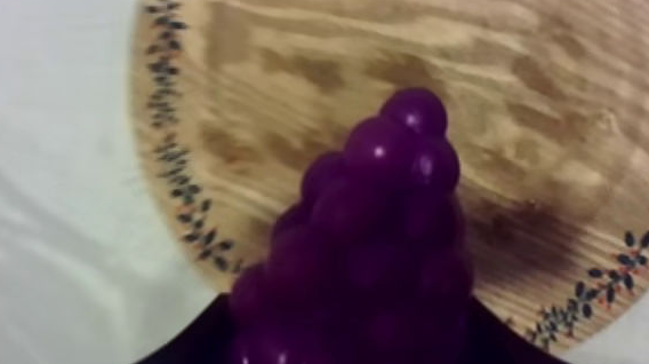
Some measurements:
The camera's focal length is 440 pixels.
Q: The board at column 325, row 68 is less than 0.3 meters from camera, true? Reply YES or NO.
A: YES.
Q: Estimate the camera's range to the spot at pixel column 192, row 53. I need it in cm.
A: 24.0
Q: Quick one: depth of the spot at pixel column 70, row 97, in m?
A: 0.275
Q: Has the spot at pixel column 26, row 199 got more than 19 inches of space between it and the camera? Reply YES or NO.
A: NO.
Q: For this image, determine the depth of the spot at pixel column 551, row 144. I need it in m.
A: 0.197
